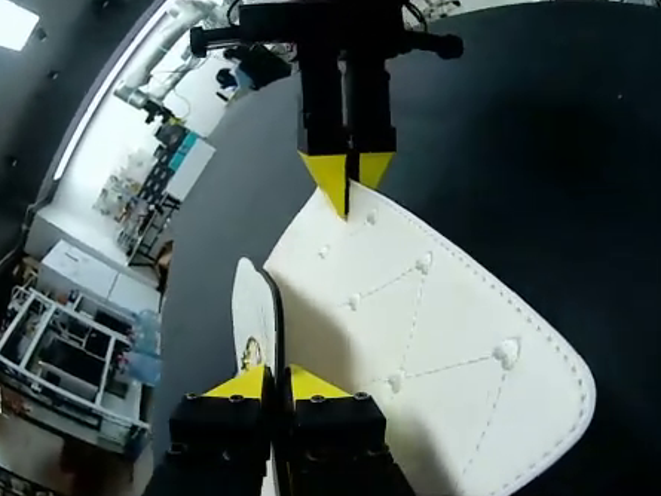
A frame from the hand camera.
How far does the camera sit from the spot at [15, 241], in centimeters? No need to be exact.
354 cm
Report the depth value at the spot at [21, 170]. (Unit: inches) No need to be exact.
131 in
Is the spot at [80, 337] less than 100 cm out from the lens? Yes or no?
no
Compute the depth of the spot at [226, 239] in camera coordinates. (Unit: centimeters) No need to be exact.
52 cm
